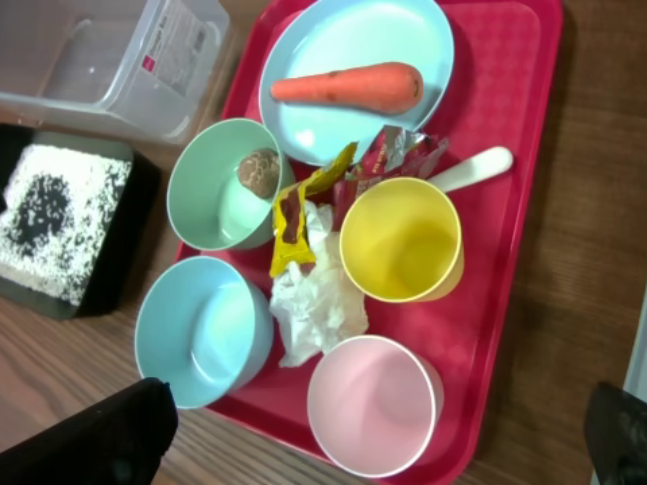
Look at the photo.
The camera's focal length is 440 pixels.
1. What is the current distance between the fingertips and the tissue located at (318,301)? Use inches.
8.5 inches.
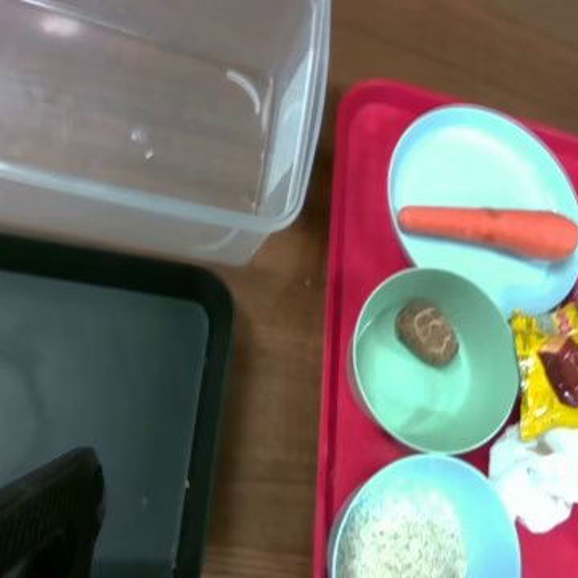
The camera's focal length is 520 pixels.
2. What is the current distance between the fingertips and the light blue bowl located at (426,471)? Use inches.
9.6 inches.
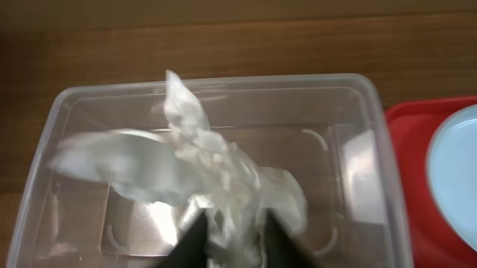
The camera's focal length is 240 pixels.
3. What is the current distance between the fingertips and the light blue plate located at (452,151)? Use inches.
12.2 inches.
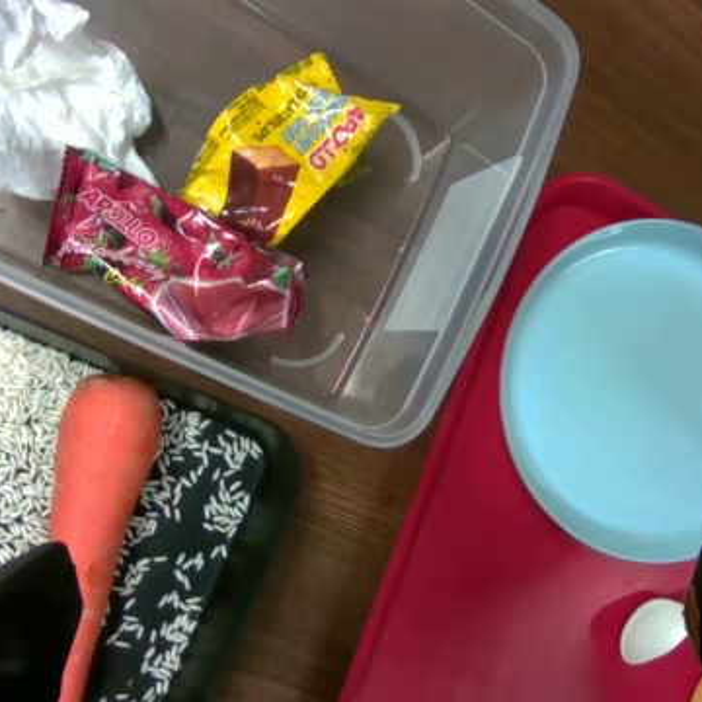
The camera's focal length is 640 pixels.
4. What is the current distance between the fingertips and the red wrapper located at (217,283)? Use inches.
7.5 inches.
